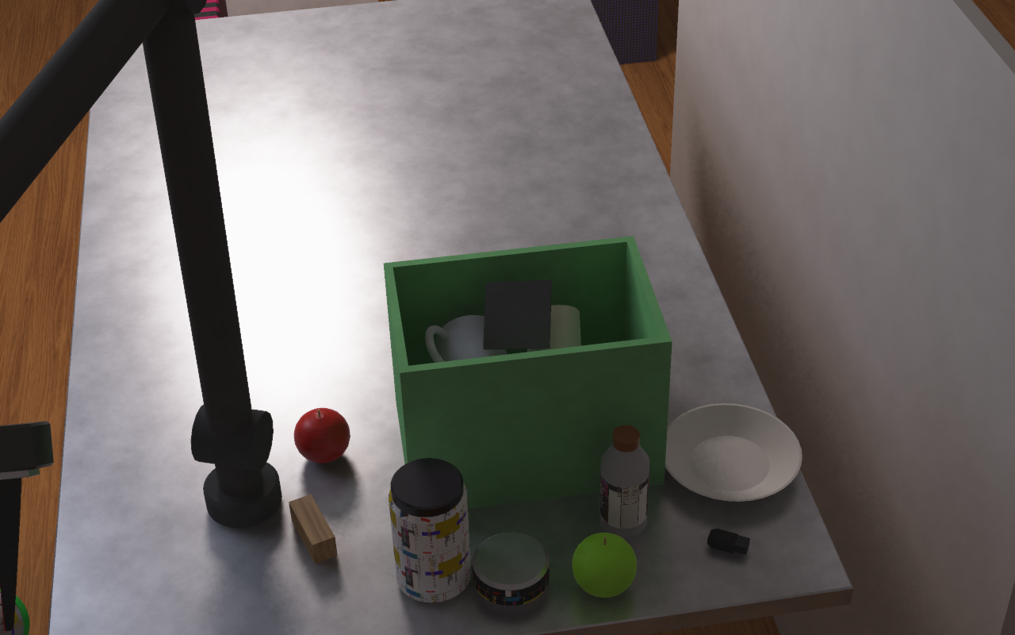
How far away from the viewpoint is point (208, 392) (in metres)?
1.71

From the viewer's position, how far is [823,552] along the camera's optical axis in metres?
1.76

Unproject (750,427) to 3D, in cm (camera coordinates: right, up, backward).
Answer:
(29.7, -13.4, -191.0)

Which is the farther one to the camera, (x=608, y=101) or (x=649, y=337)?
(x=608, y=101)

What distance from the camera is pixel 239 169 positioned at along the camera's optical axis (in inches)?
94.54

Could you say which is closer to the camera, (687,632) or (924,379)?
(924,379)

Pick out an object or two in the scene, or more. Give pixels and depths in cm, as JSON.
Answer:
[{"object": "plate", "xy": [732, 452], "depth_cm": 188.7}, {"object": "plug", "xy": [728, 541], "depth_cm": 175.8}]

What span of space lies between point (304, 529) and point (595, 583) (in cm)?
33.8

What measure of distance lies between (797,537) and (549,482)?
290mm

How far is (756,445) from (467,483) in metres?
0.36

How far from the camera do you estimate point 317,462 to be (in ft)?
6.16

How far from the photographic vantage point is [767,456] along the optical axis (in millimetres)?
1880

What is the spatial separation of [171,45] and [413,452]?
1.794ft

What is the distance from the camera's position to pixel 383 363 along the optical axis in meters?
2.04

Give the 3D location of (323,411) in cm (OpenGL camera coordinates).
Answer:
(-22.0, -11.3, -187.6)

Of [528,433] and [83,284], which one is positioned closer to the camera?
[528,433]

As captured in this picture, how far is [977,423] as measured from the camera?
5.896 feet

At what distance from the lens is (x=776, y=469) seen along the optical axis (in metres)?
1.86
